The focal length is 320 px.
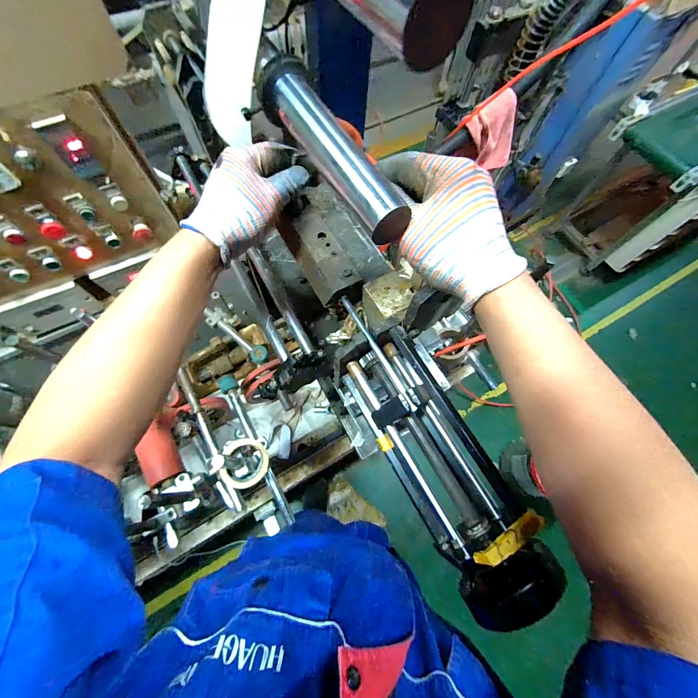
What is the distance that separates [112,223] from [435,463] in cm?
77.8

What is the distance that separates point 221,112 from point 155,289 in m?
0.227

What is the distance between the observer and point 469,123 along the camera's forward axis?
888 mm

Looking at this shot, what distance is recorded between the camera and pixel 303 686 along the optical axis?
22.0 cm

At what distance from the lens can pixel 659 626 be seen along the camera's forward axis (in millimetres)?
181

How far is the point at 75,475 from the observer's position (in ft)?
0.809

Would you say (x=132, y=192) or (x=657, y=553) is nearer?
(x=657, y=553)

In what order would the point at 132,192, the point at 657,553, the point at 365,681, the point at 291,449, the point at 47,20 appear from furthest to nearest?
the point at 291,449
the point at 132,192
the point at 47,20
the point at 365,681
the point at 657,553

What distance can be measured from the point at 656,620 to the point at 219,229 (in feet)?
1.372

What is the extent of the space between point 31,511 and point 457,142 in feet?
3.761

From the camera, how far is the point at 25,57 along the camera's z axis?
0.480 metres

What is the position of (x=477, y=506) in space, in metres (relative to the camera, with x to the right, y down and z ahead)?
(0.131, 0.161, 0.321)

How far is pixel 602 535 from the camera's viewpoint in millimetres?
201

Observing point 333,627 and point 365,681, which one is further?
point 333,627

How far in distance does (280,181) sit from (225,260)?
10.0cm

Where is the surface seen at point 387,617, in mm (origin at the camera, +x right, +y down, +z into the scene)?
(39, 274, 321)

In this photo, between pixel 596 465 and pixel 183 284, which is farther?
pixel 183 284

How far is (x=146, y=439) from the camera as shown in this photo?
739mm

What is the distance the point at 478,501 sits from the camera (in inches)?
12.74

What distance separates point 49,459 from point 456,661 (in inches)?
14.82

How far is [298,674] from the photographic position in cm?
22.4

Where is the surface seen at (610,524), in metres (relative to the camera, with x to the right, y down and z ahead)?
(0.164, 0.110, 0.197)

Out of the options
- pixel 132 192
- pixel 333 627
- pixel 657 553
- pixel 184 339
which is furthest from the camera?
pixel 132 192
